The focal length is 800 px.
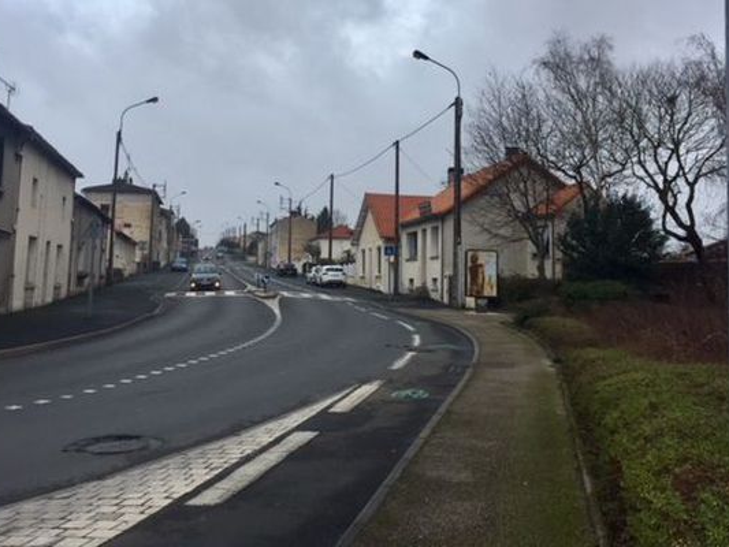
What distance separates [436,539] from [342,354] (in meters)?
12.7

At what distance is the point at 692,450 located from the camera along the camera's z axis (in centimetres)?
530

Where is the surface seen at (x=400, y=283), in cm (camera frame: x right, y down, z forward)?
(225, 65, 5084)

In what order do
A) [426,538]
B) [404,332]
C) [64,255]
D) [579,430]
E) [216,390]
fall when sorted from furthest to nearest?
1. [64,255]
2. [404,332]
3. [216,390]
4. [579,430]
5. [426,538]

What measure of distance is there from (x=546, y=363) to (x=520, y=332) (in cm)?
689

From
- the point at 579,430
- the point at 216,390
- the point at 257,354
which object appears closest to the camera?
the point at 579,430

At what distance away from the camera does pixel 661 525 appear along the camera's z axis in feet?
13.9

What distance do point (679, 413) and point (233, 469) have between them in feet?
12.5

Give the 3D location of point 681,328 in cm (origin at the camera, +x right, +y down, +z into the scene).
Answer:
(515, 90, 1312)

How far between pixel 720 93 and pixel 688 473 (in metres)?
24.2

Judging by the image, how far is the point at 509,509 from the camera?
227 inches

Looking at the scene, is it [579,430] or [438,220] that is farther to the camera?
[438,220]

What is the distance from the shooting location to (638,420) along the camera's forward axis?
6.69m

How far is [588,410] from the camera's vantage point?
29.8 ft

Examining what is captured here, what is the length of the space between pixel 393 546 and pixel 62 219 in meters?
29.7

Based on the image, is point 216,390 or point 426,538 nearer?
point 426,538

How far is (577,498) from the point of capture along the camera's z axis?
604cm

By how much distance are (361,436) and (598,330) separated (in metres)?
9.60

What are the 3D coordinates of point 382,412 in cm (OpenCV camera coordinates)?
(23, 182, 1051)

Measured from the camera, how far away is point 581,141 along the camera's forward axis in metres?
32.6

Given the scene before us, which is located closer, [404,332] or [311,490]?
[311,490]

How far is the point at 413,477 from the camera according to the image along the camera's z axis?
665 cm

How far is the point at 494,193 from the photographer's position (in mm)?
37721
